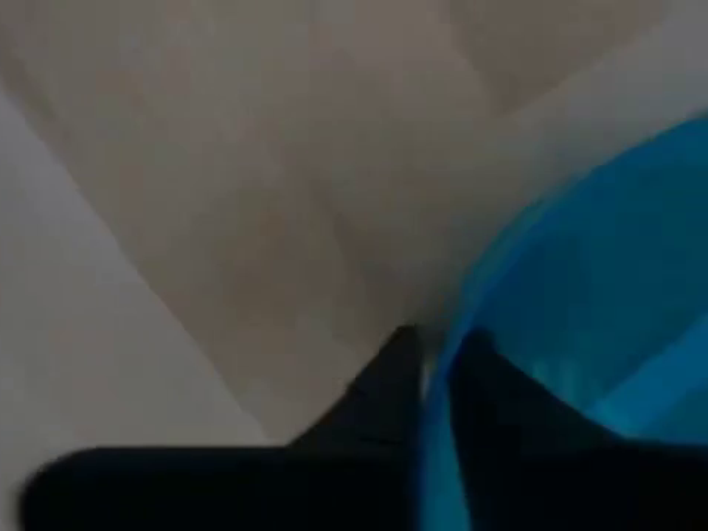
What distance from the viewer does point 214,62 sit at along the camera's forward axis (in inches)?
3.94

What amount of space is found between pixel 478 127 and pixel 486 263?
29 mm

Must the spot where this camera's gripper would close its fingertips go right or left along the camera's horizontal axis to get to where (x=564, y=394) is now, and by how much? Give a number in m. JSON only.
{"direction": "right", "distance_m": 0.033}

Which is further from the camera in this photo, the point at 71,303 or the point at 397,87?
the point at 71,303

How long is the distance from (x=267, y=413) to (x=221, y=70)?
8.2 centimetres

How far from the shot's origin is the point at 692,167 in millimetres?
96

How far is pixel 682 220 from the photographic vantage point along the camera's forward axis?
0.326 feet

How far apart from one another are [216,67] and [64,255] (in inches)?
2.31

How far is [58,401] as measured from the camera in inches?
5.15

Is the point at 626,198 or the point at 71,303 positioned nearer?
the point at 626,198

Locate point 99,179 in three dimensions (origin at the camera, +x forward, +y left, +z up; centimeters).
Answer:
(11.1, 5.7, 1.9)

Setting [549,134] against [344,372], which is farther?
[344,372]

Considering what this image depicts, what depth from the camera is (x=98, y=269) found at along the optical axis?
0.12m

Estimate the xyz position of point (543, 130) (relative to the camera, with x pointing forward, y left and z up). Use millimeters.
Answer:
(96, -39, 28)

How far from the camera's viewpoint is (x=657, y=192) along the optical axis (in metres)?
0.10

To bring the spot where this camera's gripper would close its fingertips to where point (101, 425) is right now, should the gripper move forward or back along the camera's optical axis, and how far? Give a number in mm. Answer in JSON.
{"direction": "forward", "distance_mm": 23}

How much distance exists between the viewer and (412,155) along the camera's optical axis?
0.10 m

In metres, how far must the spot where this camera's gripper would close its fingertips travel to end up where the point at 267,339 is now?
0.04

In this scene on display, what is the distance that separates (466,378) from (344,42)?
69 mm

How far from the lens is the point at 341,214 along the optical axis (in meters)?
0.11

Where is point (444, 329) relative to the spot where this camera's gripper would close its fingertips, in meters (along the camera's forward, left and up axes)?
(0.002, -0.004, 0.004)

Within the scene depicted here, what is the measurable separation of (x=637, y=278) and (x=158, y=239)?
11.0 cm

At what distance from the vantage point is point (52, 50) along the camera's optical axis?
0.10 m

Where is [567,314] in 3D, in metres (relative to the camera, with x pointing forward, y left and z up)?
(0.107, -0.049, -0.011)

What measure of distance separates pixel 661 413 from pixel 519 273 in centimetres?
5.2
